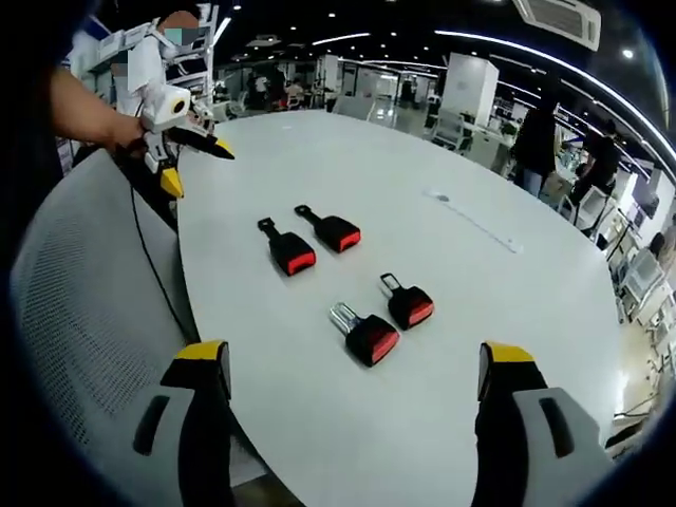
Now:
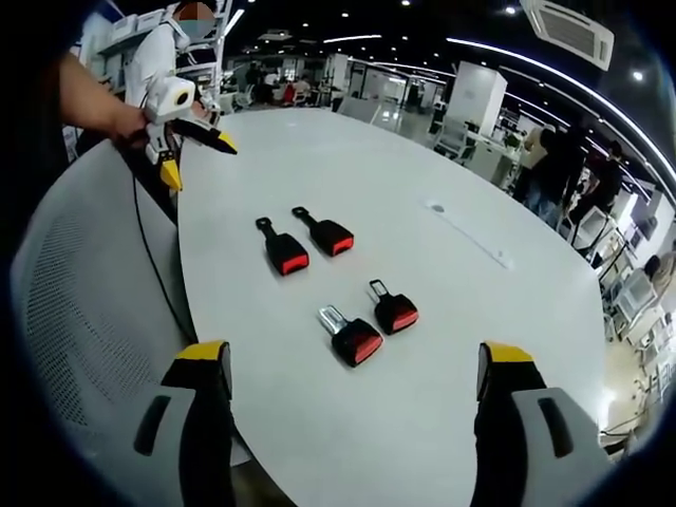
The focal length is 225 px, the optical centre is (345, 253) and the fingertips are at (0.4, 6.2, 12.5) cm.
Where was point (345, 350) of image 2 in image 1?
[360, 349]
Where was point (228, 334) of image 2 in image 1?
[230, 337]
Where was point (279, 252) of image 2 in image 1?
[284, 252]
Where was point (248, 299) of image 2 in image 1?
[254, 301]
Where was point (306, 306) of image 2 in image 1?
[316, 306]
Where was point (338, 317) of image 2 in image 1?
[350, 315]
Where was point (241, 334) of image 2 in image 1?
[247, 337]
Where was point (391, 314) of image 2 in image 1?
[405, 308]
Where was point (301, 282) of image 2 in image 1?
[309, 281]
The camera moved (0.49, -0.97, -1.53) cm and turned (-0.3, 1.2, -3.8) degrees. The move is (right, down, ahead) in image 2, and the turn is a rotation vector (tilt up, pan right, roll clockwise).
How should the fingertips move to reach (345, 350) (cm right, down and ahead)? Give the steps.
In image 1: (360, 349)
Lens distortion: small
With the camera's turn undone = (360, 349) rotated by (0.3, -1.2, 3.8) degrees = (349, 348)
Parallax in x = 349 - 345 = 4 px, too small to triangulate
Estimated depth: about 25.7 cm
Right of the camera: about 0.1 cm
Down from the camera: about 12.0 cm
From the fingertips = (right, down, depth) - fingertips = (0.1, 12.0, 25.7) - (0.4, 6.2, 12.5) = (-0.3, 5.8, 13.2) cm
Between the fingers? no
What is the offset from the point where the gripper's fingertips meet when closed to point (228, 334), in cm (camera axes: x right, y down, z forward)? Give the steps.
In image 1: (230, 337)
Lens distortion: too large to triangulate
Estimated depth: about 25.8 cm
Right of the camera: about -15.6 cm
Down from the camera: about 10.9 cm
From the fingertips = (right, down, depth) - fingertips = (-15.6, 10.9, 25.8) - (0.4, 6.2, 12.5) = (-16.0, 4.7, 13.3) cm
Between the fingers? no
